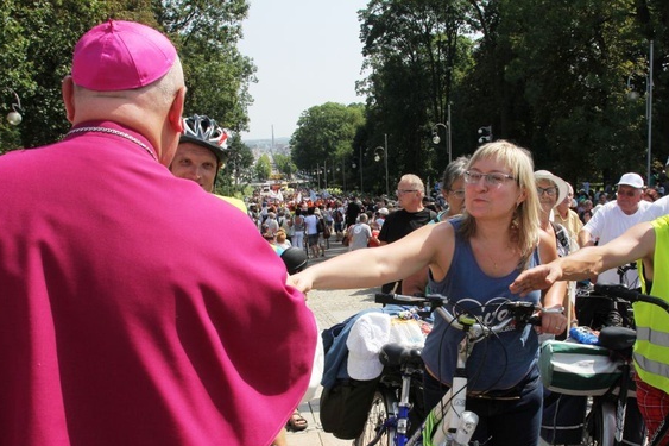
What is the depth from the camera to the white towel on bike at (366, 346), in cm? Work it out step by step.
Edges: (370, 311), (366, 380)
True size across the line of sight ≈ 36.1 cm
Size in pixels = sqrt((370 - 366)^2 + (380 - 311)^2) = 69 px
Focal length ≈ 750 px
Distance = focal length * true size / size in pixels = 750 * 36.1 / 69 = 392.4 cm
